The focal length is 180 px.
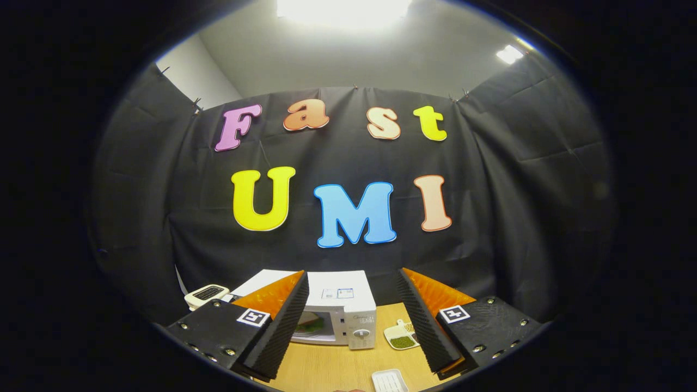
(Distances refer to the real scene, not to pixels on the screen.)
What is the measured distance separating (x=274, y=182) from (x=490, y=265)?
1194 mm

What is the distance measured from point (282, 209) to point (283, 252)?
20.9 cm

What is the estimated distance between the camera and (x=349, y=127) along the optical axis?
30.67 inches

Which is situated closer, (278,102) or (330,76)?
(278,102)

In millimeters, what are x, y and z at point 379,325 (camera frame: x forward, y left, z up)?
(482, -113, -534)

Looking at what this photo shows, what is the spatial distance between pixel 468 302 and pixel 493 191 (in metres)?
0.932

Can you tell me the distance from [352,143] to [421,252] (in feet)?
2.165

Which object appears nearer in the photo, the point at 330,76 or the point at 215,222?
the point at 215,222

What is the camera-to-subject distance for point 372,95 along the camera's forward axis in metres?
0.834

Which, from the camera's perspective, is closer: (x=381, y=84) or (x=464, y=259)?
(x=464, y=259)

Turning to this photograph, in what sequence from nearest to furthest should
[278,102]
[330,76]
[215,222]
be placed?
[215,222]
[278,102]
[330,76]

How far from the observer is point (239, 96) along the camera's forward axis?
5.211 ft

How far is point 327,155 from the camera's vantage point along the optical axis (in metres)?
0.751

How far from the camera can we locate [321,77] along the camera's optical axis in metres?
1.626

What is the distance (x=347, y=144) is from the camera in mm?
766

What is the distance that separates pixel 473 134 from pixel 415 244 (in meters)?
0.827

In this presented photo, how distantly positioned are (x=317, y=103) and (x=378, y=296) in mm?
1114

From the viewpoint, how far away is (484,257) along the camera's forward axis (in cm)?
67.0

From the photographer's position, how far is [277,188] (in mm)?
683

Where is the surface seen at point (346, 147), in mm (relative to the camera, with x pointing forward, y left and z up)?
(764, 14, 273)

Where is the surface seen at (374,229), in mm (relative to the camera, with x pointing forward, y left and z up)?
(736, -106, -145)

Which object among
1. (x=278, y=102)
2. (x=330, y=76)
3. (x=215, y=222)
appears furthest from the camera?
(x=330, y=76)

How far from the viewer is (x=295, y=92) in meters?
0.769
